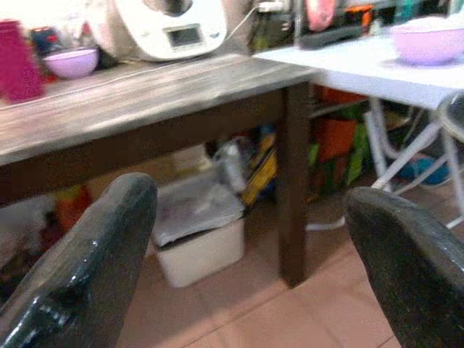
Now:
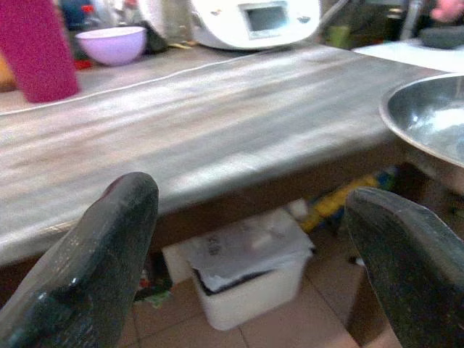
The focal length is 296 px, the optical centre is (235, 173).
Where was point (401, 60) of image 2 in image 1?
[270, 59]
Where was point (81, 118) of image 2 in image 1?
[46, 108]
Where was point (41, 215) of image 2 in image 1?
[20, 146]
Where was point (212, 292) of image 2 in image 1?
[162, 248]
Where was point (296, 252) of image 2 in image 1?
[231, 214]
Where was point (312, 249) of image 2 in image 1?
[243, 211]
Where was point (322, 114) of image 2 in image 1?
[191, 92]
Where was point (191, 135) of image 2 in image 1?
[110, 109]
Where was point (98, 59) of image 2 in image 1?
[60, 74]
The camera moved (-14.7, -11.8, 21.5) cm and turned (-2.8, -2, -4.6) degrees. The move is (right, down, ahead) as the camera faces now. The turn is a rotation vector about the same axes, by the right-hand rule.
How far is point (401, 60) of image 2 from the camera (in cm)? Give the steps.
Same point in image 1: (270, 59)
Lens distortion: small
Corrected for the turn = (270, 59) rotated by (2.8, 2, 4.6) degrees = (291, 45)
Shift in x = 291 - 401 = -110 px
Pixels from centre = 291 - 235 = 56 px
Depth = (focal length · move right - pixels from centre · move ahead) / shift = (296 · (-14.7) - 56 · 21.5) / (-110) = (-4351.2 - 1204) / (-110) = -5555.2 / (-110) = 50.5 cm
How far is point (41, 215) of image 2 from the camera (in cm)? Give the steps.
Same point in image 1: (20, 146)
Lens distortion: small
Corrected for the turn = (20, 146) rotated by (2.8, 2, 4.6) degrees = (37, 116)
Shift in y = 116 - 215 = -99 px
Pixels from centre = 116 - 173 = -57 px
Depth = (focal length · move down - pixels from centre · move ahead) / shift = (296 · (-11.8) - (-57) · 21.5) / (-99) = (-3492.8 - (-1225.5)) / (-99) = -2267.3 / (-99) = 22.9 cm
